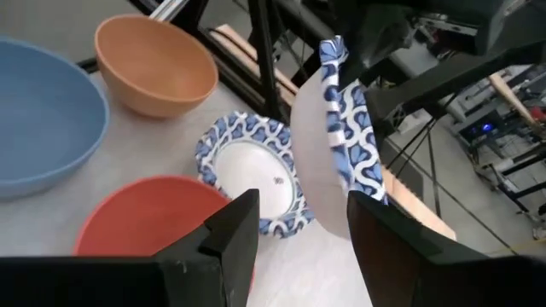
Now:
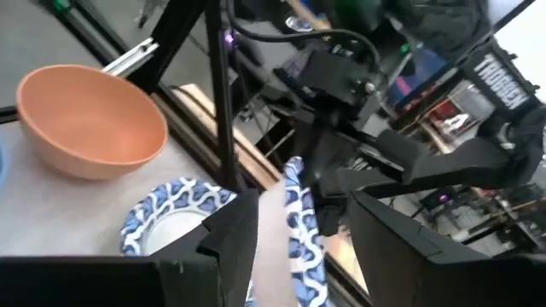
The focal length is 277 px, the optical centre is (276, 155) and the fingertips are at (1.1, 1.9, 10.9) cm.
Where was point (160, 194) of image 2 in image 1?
[220, 126]
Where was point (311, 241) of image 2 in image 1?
[366, 141]
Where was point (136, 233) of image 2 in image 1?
[208, 156]
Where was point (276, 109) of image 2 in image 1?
[308, 40]
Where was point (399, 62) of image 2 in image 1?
out of view
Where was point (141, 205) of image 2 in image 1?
[207, 135]
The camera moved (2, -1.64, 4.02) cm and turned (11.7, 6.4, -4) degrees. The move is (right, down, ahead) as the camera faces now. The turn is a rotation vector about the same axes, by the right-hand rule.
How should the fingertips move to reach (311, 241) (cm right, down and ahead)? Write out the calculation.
Match in image 1: (366, 141)
Lens distortion: small
Without the rotation = (366, 141) rotated by (-11.7, -6.4, 4) degrees = (332, 203)
Shift in y = 203 - 241 = -38 px
Pixels from centre = 203 - 155 = 48 px
Depth = (focal length * move down - pixels from centre * move ahead) / shift = (277 * (-1.64) - 48 * 4.02) / (-38) = (-454.28 - 192.96) / (-38) = -647.24 / (-38) = 17.0 cm
Right of the camera = (x - centre x) * depth / focal length = (311 - 276) * 17.0 / 277 = 2.1 cm
Down from the camera = (y - centre y) * depth / focal length = (241 - 155) * 17.0 / 277 = 5.3 cm
From the fingertips = (right, down, depth) - fingertips = (2.1, 5.3, 17.0) - (1.1, 1.9, 10.9) = (1.0, 3.4, 6.1) cm
Between the fingers? no
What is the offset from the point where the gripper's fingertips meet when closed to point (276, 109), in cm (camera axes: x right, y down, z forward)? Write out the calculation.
Match in image 1: (308, 40)
Lens distortion: small
Without the rotation = (308, 40) rotated by (-11.7, -6.4, 4) degrees = (281, 104)
Shift in x = 281 - 276 = 5 px, too small to triangulate
Depth by eye: about 34.2 cm
Right of the camera = (x - centre x) * depth / focal length = (276 - 276) * 34.2 / 277 = 0.0 cm
Down from the camera = (y - centre y) * depth / focal length = (109 - 155) * 34.2 / 277 = -5.7 cm
From the fingertips = (right, down, depth) - fingertips = (0.0, -5.7, 34.2) - (1.1, 1.9, 10.9) = (-1.1, -7.6, 23.3) cm
Between the fingers? no
